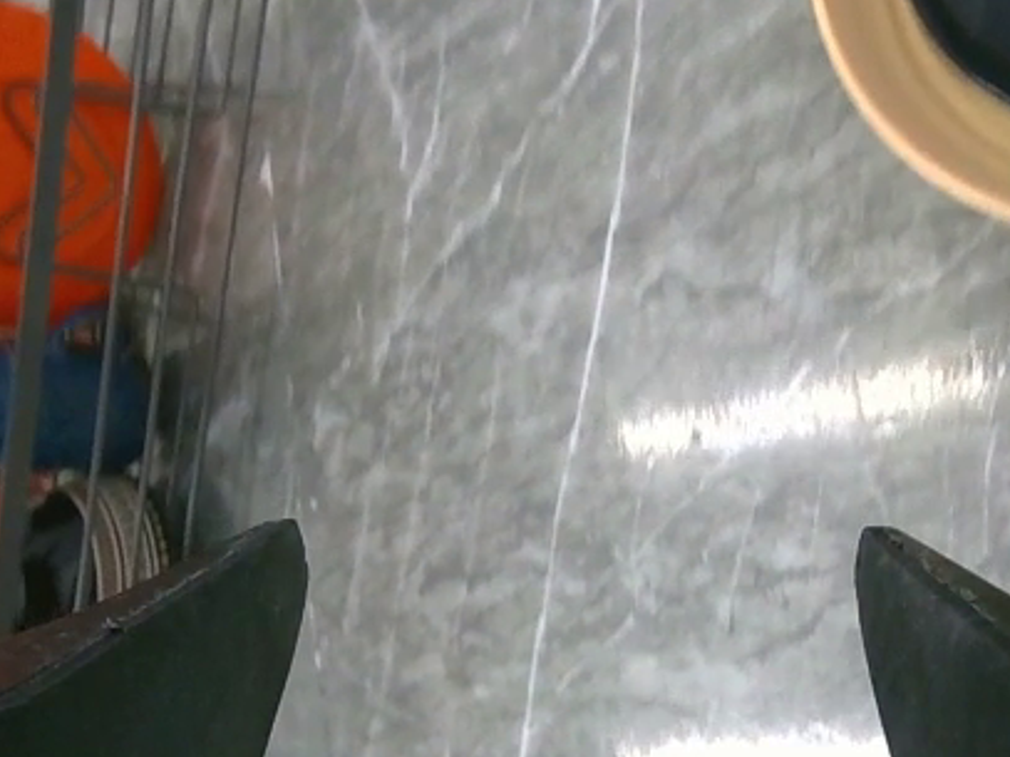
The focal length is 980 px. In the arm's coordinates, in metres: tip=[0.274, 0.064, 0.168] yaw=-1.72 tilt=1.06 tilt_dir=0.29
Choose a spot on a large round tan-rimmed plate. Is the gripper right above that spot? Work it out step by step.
Large round tan-rimmed plate: pixel (988, 157)
Where the gripper would land: (939, 507)
Error right in the picture ≈ 0.021 m
Error up in the picture ≈ 0.091 m
Picture right, in the arm's axes = (cos(yaw), sin(yaw)) = (cos(-1.72), sin(-1.72)) = (-0.149, -0.989)
Picture up, in the arm's axes = (-sin(yaw), cos(yaw)) = (0.989, -0.149)
Move = error right · picture right + error up · picture up = 0.021 · (-0.149, -0.989) + 0.091 · (0.989, -0.149) = (0.087, -0.034) m
Goal = tip + move = (0.274, 0.064) + (0.087, -0.034) = (0.361, 0.030) m
Distance to move = √(0.087² + (-0.034)²) = 0.093 m
Lined up (within 0.02 m)? 0.093 ≥ 0.02, so no
